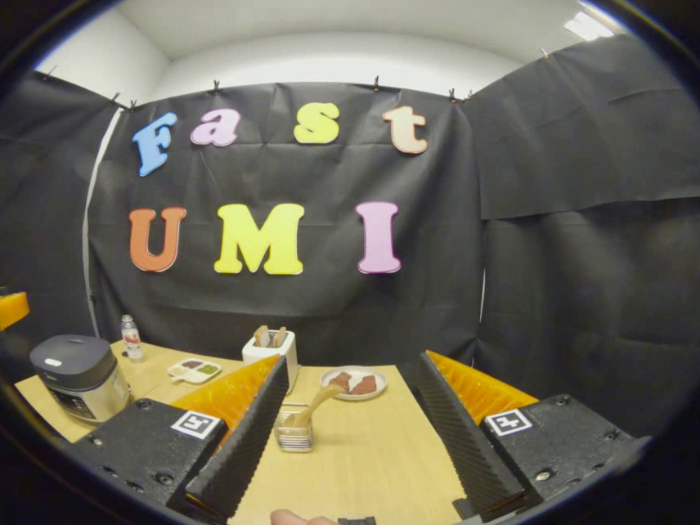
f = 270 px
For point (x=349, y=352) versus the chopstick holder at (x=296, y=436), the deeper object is point (x=349, y=352).
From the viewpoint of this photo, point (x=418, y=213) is 103.1 cm away.
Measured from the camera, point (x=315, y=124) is 105.0 cm away.
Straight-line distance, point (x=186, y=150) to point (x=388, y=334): 131.1 cm.
